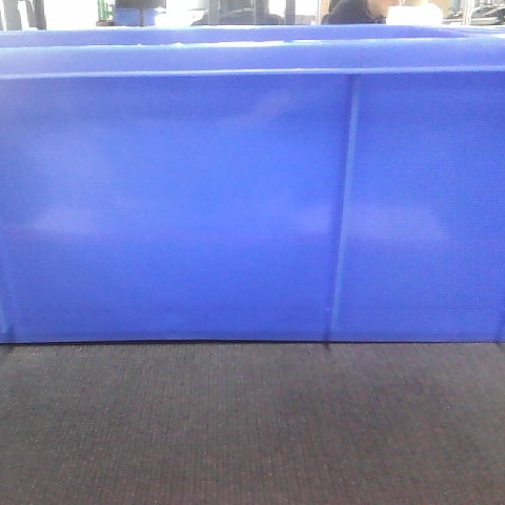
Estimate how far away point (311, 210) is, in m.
0.278
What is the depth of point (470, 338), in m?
0.312
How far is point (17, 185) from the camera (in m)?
0.277
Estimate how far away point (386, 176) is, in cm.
27.2
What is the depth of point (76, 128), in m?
0.261
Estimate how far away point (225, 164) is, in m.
0.267
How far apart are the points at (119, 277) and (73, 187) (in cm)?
5.7
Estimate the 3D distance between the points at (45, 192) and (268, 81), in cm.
12.9
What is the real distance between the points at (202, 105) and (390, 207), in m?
0.115
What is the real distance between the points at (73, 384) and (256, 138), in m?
0.167
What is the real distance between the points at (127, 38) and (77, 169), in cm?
33.7
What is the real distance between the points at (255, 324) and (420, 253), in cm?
10.2
